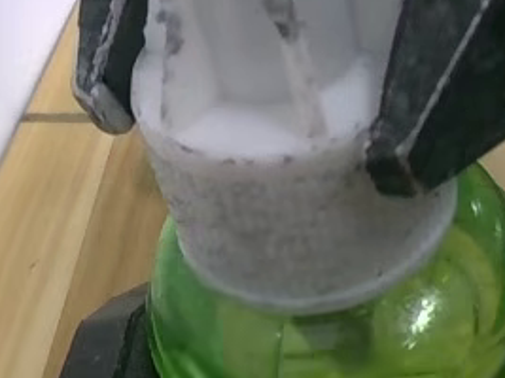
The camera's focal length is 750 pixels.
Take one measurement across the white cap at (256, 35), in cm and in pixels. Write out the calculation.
True span ≈ 2.2 cm
Edge pixels: (136, 66), (399, 0)
Span in pixels = √((399 - 136)² + (66 - 0)²) = 271 px
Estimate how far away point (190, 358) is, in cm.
7.2
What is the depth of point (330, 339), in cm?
6.6
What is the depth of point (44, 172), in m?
0.37
